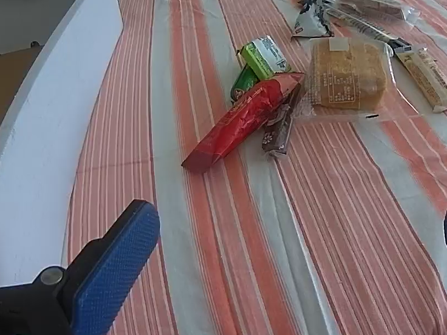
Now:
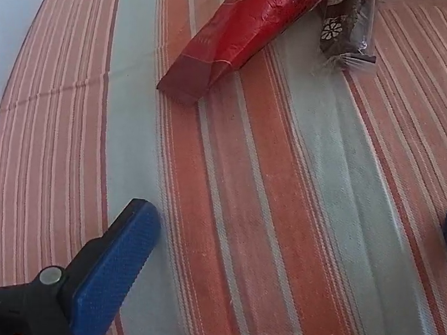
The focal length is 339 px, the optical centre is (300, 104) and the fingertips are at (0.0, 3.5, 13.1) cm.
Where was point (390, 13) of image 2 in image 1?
[302, 127]
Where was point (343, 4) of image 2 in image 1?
[274, 125]
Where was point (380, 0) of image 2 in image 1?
[296, 121]
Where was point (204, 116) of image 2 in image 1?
[207, 180]
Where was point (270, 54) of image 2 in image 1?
[238, 150]
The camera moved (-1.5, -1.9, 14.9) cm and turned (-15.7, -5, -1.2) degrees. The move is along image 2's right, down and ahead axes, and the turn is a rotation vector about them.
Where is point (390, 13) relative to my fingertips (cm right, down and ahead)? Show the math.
Match in image 1: (302, 127)
Lens distortion: too large to triangulate
Depth by eye ~ 16.1 cm
Right of the camera ~ 4.5 cm
Down from the camera ~ -4.6 cm
From the fingertips = (right, down, depth) - fingertips = (4.5, -4.6, 16.1) - (0.0, 3.5, 13.1) = (4.5, -8.1, 3.0) cm
Would the fingertips close on that exact spot? no
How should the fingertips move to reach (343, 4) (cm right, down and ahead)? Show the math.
Match in image 1: (274, 125)
Lens distortion: small
Corrected for the turn = (274, 125) rotated by (15.7, 5, 1.2) degrees = (304, 31)
Disparity in x = 304 - 343 = -39 px
Pixels from centre = 304 - 300 = 4 px
Depth = (focal length * move right - pixels from centre * move ahead) / disparity = (339 * (-1.5) - 4 * 14.9) / (-39) = (-508.5 - 59.6) / (-39) = -568.1 / (-39) = 14.6 cm
Right of the camera ~ 1.9 cm
Down from the camera ~ -4.5 cm
From the fingertips = (right, down, depth) - fingertips = (1.9, -4.5, 14.6) - (0.0, 3.5, 13.1) = (1.9, -8.0, 1.5) cm
Would the fingertips close on that exact spot? no
